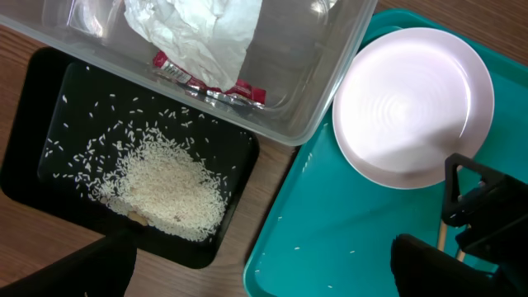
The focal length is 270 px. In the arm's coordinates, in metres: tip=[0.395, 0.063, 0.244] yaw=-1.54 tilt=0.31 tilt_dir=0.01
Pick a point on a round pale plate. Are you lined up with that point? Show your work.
Round pale plate: at (415, 102)
Spot straight below the gripper: (262, 147)
Gap right in the picture ≈ 0.186 m
Gap up in the picture ≈ 0.058 m
Picture right, in the arm's axes = (cos(yaw), sin(yaw)) = (cos(-1.54), sin(-1.54)) = (0.031, -1.000)
Picture up, in the arm's axes = (-sin(yaw), cos(yaw)) = (1.000, 0.031)
Move = gap right * picture right + gap up * picture up = 0.186 * (0.031, -1.000) + 0.058 * (1.000, 0.031) = (0.064, -0.184) m
Goal = tip + move = (0.395, 0.063) + (0.064, -0.184) = (0.459, -0.121) m
Distance to move = sqrt(0.064^2 + (-0.184)^2) = 0.195 m
Lined up (within 0.02 m)? 0.195 >= 0.02, so no
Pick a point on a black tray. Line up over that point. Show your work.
Black tray: at (28, 184)
Spot straight below the gripper: (262, 147)
Gap right in the picture ≈ -0.301 m
Gap up in the picture ≈ -0.050 m
Picture right, in the arm's axes = (cos(yaw), sin(yaw)) = (cos(-1.54), sin(-1.54)) = (0.031, -1.000)
Picture up, in the arm's axes = (-sin(yaw), cos(yaw)) = (1.000, 0.031)
Move = gap right * picture right + gap up * picture up = -0.301 * (0.031, -1.000) + (-0.050) * (1.000, 0.031) = (-0.059, 0.299) m
Goal = tip + move = (0.395, 0.063) + (-0.059, 0.299) = (0.336, 0.362) m
Distance to move = sqrt((-0.059)^2 + 0.299^2) = 0.305 m
Lined up before moving (within 0.02 m)? 0.305 >= 0.02, so no
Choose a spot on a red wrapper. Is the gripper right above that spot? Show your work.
Red wrapper: at (242, 91)
Spot straight below the gripper: (262, 147)
Gap right in the picture ≈ -0.022 m
Gap up in the picture ≈ 0.067 m
Picture right, in the arm's axes = (cos(yaw), sin(yaw)) = (cos(-1.54), sin(-1.54)) = (0.031, -1.000)
Picture up, in the arm's axes = (-sin(yaw), cos(yaw)) = (1.000, 0.031)
Move = gap right * picture right + gap up * picture up = -0.022 * (0.031, -1.000) + 0.067 * (1.000, 0.031) = (0.066, 0.024) m
Goal = tip + move = (0.395, 0.063) + (0.066, 0.024) = (0.461, 0.087) m
Distance to move = sqrt(0.066^2 + 0.024^2) = 0.070 m
Lined up (within 0.02 m)? 0.070 >= 0.02, so no
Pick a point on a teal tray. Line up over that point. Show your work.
Teal tray: at (338, 218)
Spot straight below the gripper: (262, 147)
Gap right in the picture ≈ 0.101 m
Gap up in the picture ≈ -0.093 m
Picture right, in the arm's axes = (cos(yaw), sin(yaw)) = (cos(-1.54), sin(-1.54)) = (0.031, -1.000)
Picture up, in the arm's axes = (-sin(yaw), cos(yaw)) = (1.000, 0.031)
Move = gap right * picture right + gap up * picture up = 0.101 * (0.031, -1.000) + (-0.093) * (1.000, 0.031) = (-0.090, -0.104) m
Goal = tip + move = (0.395, 0.063) + (-0.090, -0.104) = (0.305, -0.041) m
Distance to move = sqrt((-0.090)^2 + (-0.104)^2) = 0.138 m
Lined up before moving (within 0.02 m)? 0.138 >= 0.02, so no
